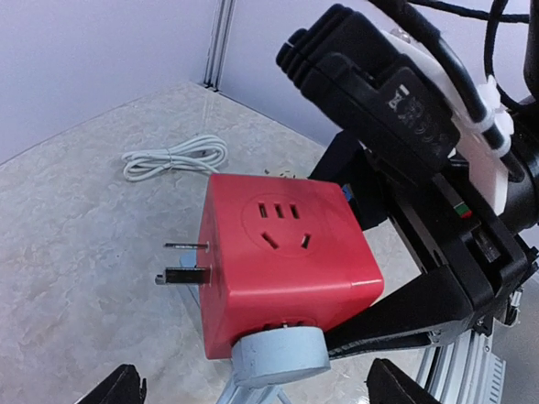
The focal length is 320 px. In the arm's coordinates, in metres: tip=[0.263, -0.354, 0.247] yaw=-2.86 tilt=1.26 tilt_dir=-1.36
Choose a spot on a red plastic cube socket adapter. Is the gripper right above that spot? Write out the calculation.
Red plastic cube socket adapter: at (289, 258)
Going straight down, the gripper lands at: (253, 382)
Gap right in the picture ~ 0.008 m
Gap up in the picture ~ 0.035 m
Picture right, in the arm's axes = (cos(yaw), sin(yaw)) = (cos(-2.86), sin(-2.86)) = (-0.961, -0.278)
Picture up, in the arm's axes = (-sin(yaw), cos(yaw)) = (0.278, -0.961)
Move = gap right * picture right + gap up * picture up = 0.008 * (-0.961, -0.278) + 0.035 * (0.278, -0.961) = (0.002, -0.036) m
Goal = tip + move = (0.263, -0.354) + (0.002, -0.036) = (0.265, -0.390) m
Length of the move = sqrt(0.002**2 + (-0.036)**2) = 0.036 m
Lined up (within 0.02 m)? 0.036 >= 0.02, so no
